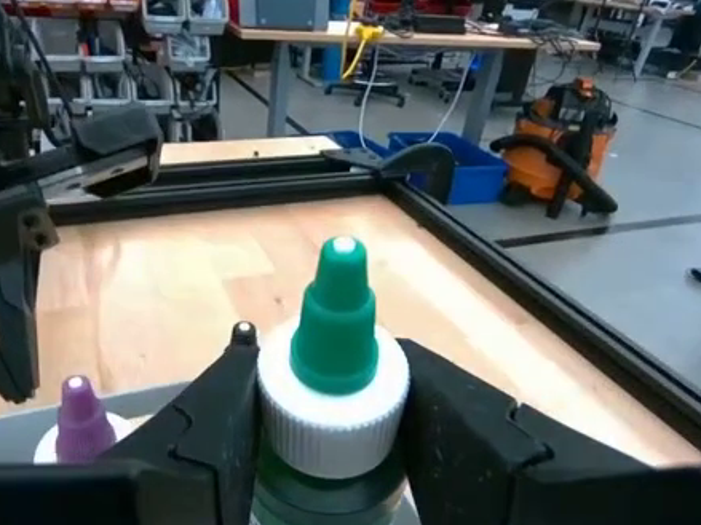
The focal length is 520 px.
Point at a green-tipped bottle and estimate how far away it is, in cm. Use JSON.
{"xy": [332, 340], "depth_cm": 8.0}
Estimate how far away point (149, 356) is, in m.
0.312
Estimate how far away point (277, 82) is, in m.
2.351
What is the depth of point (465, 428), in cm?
7.1
